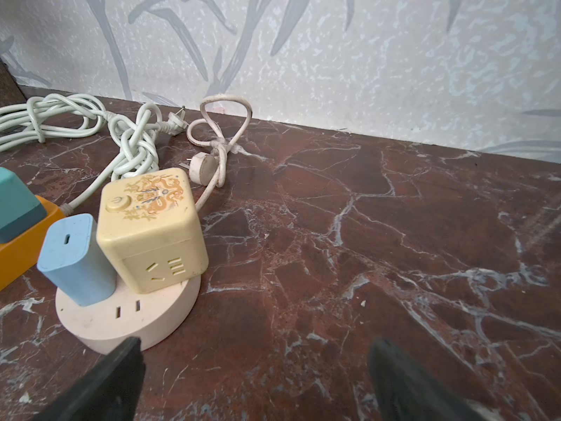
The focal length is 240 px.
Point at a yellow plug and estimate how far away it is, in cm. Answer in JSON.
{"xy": [150, 234], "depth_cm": 13.7}
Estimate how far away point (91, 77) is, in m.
0.550
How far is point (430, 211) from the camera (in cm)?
26.0
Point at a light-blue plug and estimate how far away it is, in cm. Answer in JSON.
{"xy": [73, 262], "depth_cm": 14.0}
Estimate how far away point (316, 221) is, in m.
0.255
